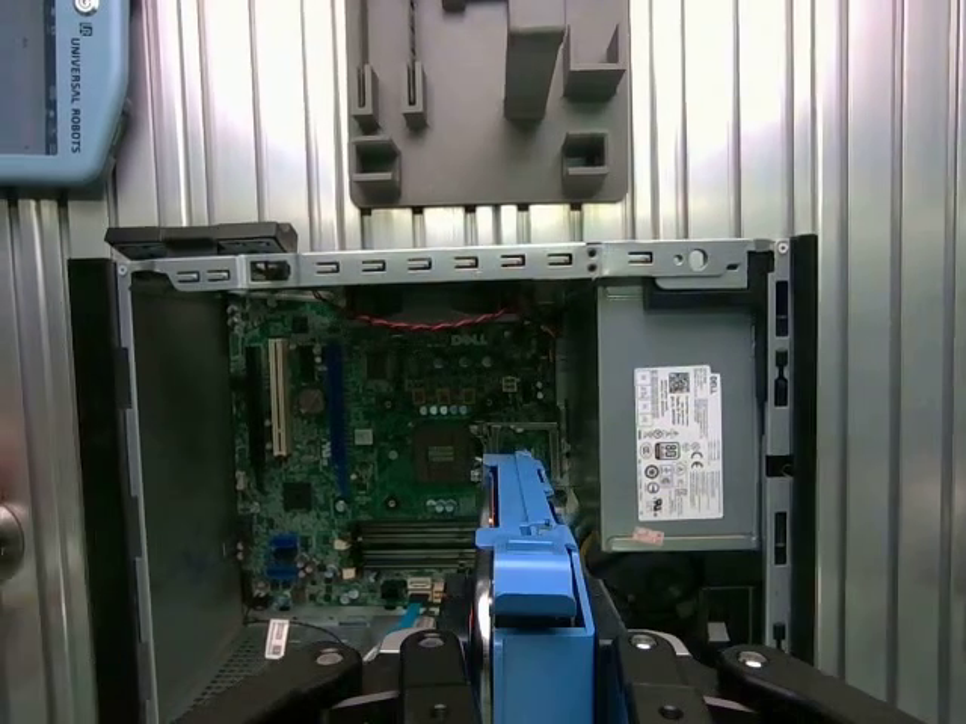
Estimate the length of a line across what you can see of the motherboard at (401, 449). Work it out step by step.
Physical span: about 24.5 cm
Endpoints: (236, 454), (562, 445)
Span in the image = sqrt((562 - 236)^2 + (454 - 445)^2) = 326 px
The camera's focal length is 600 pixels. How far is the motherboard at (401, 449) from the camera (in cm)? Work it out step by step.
Depth = focal length * physical span / span in the image = 600 * 24.5 / 326 = 45.1 cm
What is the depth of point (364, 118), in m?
0.428
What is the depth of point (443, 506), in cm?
44.8
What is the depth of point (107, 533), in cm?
29.6
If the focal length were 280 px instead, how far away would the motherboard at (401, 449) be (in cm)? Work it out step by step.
Depth = focal length * physical span / span in the image = 280 * 24.5 / 326 = 21.0 cm
